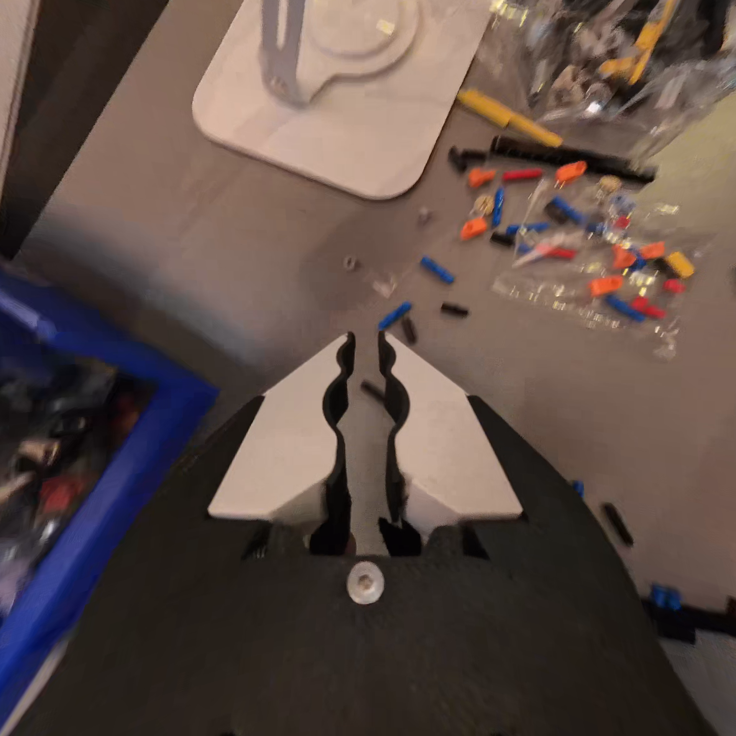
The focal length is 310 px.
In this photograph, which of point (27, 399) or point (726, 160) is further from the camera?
point (726, 160)

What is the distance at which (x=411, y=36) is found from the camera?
20.8cm

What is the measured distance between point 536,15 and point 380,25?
0.11 meters

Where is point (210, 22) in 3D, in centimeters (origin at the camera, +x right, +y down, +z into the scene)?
(-11.5, -25.2, 22.5)

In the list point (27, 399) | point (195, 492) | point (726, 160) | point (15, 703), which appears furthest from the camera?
point (726, 160)

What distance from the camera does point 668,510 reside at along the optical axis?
0.18m

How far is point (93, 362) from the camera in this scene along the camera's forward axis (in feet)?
0.49

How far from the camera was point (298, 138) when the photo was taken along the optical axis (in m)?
0.21

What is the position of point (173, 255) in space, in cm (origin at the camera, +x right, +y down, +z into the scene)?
(-12.9, -7.5, 20.5)

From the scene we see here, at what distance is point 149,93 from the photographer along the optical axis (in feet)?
0.72

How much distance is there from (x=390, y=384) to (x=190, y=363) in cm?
15.3

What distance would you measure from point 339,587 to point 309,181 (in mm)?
229

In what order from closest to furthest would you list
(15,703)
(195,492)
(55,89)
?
(195,492)
(15,703)
(55,89)

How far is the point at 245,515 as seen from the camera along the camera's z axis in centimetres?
6.3

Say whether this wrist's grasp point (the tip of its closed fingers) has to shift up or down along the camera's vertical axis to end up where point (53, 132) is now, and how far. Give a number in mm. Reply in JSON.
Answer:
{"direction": "up", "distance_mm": 151}

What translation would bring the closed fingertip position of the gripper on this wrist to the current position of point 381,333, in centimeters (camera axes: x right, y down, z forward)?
(0.6, 0.0, -1.2)

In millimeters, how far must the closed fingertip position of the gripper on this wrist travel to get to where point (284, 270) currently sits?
88

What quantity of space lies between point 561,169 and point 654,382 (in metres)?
0.14

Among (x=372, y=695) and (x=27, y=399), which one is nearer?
(x=372, y=695)

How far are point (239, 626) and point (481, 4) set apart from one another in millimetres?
350

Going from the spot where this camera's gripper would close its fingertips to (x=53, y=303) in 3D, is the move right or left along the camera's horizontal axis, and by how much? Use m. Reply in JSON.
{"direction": "left", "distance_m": 0.143}

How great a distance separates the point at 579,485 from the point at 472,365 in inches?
3.53

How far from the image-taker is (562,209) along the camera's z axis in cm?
19.5

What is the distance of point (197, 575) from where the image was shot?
2.10 inches

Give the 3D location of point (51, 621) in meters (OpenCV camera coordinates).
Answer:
(-0.145, 0.117, 0.142)

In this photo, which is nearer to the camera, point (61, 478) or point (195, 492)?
point (195, 492)

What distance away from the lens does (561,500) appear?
65 millimetres
